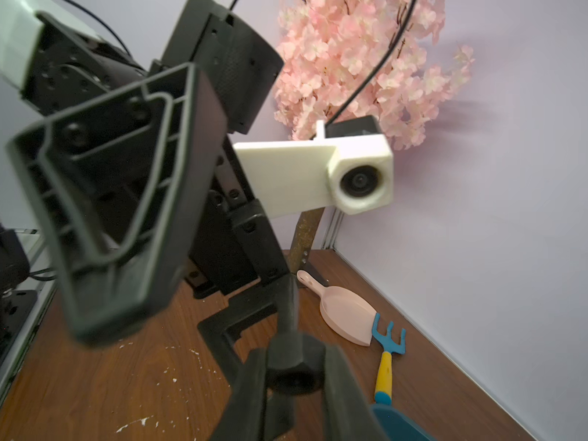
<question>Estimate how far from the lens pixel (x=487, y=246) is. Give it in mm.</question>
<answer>That's 525 mm.</answer>
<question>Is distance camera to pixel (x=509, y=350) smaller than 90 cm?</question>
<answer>yep</answer>
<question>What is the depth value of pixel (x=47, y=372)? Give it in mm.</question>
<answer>It's 317 mm away.</answer>
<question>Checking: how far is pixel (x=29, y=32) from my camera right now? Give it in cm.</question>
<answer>The camera is 16.7 cm from pixel (x=29, y=32).</answer>
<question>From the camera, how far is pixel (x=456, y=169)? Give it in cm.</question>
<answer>Roughly 57.7 cm.</answer>
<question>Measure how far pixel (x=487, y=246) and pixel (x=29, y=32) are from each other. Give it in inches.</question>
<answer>That's roughly 27.8 in.</answer>
